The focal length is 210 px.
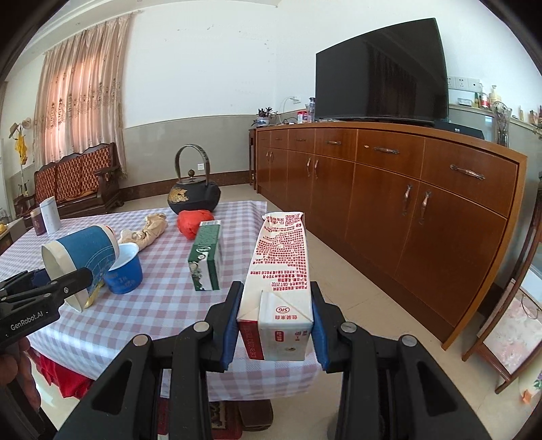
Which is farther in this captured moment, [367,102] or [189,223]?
[367,102]

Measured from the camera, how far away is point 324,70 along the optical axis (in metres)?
1.268

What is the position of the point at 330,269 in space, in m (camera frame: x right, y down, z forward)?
(0.305, 0.193, 1.071)

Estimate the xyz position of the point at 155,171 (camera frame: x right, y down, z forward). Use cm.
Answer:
(-153.3, -80.0, 230.1)

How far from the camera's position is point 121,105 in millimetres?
1738

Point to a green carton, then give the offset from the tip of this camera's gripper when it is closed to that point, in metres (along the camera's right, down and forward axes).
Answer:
(205, 259), offset (-0.087, -0.004, 0.121)

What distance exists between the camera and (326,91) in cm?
133.1

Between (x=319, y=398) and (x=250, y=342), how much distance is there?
583 millimetres

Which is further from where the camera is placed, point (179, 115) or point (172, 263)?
point (179, 115)

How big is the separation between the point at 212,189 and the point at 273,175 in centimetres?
148.0

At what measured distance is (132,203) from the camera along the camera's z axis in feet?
7.118

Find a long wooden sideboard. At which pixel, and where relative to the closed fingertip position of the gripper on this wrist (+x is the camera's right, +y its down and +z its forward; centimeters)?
[407, 190], offset (52.2, -20.7, 55.4)

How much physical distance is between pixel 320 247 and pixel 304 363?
3.733 ft

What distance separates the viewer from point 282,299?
9.9 centimetres

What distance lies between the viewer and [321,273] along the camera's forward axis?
103.9cm

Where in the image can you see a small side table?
(508, 325)

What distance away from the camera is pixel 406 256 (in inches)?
28.89

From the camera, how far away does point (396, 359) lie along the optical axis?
58 millimetres

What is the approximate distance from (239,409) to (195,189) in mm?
510
